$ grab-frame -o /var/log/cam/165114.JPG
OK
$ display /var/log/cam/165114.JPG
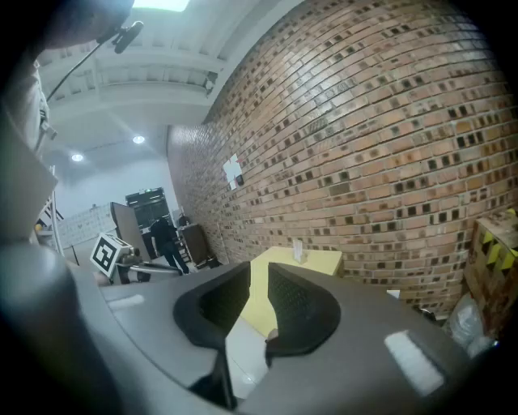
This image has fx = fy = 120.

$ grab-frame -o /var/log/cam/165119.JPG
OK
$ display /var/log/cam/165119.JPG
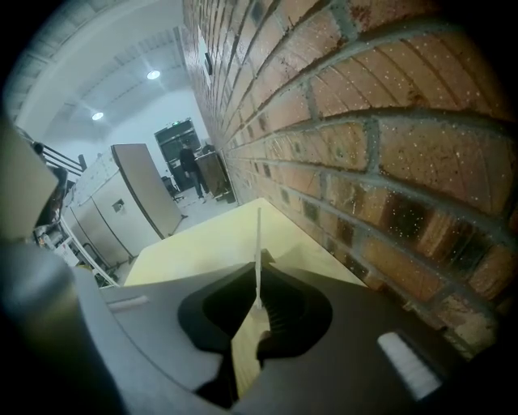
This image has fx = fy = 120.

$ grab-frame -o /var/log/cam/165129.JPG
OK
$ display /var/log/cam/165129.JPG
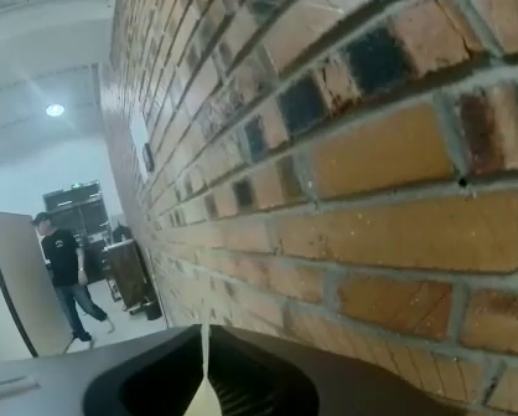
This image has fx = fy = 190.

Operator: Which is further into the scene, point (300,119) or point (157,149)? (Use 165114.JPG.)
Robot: Point (157,149)
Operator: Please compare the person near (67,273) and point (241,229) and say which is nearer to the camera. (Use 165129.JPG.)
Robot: Point (241,229)
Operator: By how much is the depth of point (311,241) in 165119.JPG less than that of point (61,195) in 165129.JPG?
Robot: 126.5 inches
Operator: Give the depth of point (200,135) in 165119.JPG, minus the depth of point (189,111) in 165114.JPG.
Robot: 135.9 inches
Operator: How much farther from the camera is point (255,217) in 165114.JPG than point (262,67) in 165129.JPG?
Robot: 39.0 inches
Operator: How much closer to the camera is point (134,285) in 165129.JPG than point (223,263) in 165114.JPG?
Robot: 14.7 inches
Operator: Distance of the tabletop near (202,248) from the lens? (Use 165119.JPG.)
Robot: Approximately 13.6 inches
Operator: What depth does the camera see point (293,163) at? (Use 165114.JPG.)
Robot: Approximately 29.2 inches
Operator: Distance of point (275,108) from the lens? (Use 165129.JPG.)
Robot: Approximately 7.6 inches
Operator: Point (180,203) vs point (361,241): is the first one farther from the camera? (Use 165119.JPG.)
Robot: Yep
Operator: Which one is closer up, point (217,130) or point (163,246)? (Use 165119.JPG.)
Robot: Point (163,246)
